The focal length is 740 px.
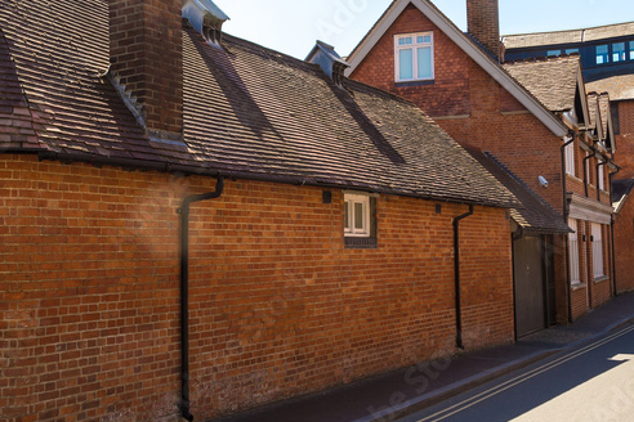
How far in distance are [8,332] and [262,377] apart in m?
4.05

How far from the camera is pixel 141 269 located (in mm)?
8417

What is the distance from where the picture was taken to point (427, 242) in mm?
14676

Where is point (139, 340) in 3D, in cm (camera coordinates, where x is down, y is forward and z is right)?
(145, 839, -200)

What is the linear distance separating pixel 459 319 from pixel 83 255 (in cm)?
994

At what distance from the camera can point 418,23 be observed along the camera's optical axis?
938 inches

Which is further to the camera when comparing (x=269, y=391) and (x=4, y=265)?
(x=269, y=391)

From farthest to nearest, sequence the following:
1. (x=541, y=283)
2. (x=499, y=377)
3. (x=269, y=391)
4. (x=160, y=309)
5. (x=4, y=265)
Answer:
(x=541, y=283) → (x=499, y=377) → (x=269, y=391) → (x=160, y=309) → (x=4, y=265)

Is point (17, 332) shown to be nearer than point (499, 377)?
Yes

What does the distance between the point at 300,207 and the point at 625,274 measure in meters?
27.1

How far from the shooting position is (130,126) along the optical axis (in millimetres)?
8666

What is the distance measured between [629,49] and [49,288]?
4793 cm

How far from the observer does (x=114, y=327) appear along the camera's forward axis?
8060mm

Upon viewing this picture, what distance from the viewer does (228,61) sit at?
1367cm

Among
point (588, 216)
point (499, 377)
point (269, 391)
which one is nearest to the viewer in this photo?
point (269, 391)

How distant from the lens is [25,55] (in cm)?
821

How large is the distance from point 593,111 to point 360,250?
19881mm

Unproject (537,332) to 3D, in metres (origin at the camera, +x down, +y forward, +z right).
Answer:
(3.23, 20.19, 5.91)

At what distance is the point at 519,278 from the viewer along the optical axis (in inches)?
763

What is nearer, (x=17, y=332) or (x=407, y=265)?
(x=17, y=332)

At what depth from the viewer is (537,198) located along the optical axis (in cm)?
2206

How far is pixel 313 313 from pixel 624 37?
1725 inches

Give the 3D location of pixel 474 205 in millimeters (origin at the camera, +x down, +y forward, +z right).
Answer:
(-144, 16450, 3472)
